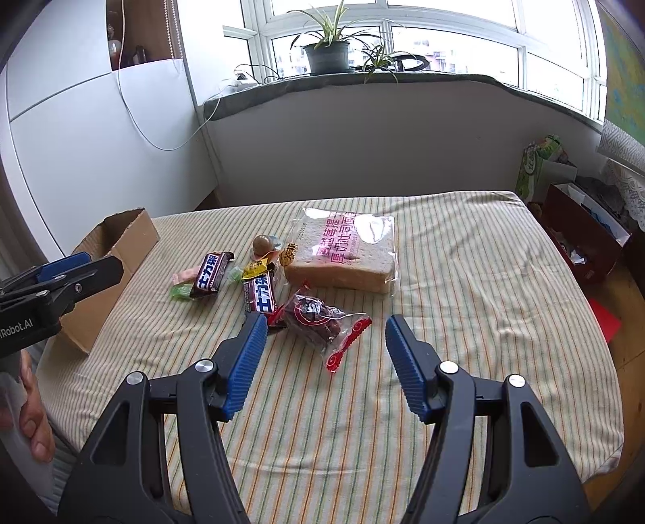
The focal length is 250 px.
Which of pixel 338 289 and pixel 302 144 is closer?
pixel 338 289

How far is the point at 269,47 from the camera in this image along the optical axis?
103.0 centimetres

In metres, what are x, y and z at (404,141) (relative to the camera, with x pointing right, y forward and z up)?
(0.235, 0.650, 0.332)

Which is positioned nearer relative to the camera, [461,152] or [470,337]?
[470,337]

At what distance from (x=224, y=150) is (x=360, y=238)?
2.384 feet

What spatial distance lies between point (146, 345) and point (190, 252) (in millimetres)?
155

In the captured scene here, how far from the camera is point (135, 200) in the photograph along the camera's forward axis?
485 millimetres

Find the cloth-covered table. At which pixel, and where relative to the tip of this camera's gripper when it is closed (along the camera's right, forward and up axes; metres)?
[464,282], offset (0.140, 0.091, 0.008)

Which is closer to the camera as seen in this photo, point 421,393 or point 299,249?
point 421,393

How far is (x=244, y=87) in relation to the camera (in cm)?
82.4

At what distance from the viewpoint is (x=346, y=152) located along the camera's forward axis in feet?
2.298

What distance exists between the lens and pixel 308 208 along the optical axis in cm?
27.5

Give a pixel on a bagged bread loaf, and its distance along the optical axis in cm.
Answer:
[347, 252], 22.8 cm

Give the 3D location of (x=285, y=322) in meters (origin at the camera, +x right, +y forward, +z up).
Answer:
(-0.031, 0.194, -0.054)

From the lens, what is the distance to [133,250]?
300mm

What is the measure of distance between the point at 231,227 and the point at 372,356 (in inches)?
10.84

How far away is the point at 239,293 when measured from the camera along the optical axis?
253 millimetres

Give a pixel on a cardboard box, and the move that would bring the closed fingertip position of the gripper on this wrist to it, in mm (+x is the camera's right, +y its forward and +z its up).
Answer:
(125, 238), offset (-295, 152, 61)

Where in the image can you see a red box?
(581, 234)

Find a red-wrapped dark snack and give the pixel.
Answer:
[319,317]

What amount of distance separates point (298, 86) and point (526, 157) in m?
0.755

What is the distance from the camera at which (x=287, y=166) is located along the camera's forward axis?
0.761 meters
